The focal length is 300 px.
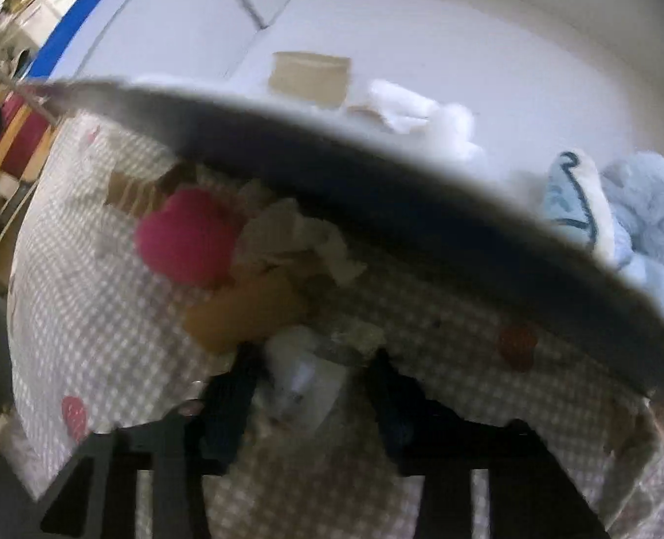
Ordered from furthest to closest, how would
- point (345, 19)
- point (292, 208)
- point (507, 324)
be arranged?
point (345, 19)
point (507, 324)
point (292, 208)

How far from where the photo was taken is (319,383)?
104 millimetres

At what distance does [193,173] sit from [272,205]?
0.081 metres

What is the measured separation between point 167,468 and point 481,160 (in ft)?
0.526

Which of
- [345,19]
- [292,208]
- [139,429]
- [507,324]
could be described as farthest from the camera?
[345,19]

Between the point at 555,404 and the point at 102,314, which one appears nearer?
the point at 555,404

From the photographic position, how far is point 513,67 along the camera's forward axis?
119 millimetres

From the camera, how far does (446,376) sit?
0.359 feet

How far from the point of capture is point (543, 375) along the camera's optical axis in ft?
0.341

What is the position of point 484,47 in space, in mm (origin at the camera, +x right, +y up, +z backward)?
(91, 129, -124)

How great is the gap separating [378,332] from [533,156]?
11.4 centimetres

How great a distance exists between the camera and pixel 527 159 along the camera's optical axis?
116 millimetres

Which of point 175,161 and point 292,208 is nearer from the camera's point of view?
point 292,208

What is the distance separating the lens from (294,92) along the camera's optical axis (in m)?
0.135

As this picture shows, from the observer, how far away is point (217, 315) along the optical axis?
10.6 cm

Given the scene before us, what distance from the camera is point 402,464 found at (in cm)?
6.3

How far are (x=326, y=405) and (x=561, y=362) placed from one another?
10.8cm

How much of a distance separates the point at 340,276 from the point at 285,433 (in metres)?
0.063

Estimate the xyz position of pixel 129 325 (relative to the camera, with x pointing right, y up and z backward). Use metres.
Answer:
(-0.095, -0.026, -0.116)

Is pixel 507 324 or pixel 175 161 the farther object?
pixel 175 161

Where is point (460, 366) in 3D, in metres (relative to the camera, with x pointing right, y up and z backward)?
(0.053, -0.039, -0.110)

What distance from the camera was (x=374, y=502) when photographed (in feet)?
0.289

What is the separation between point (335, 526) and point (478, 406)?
7.4 centimetres
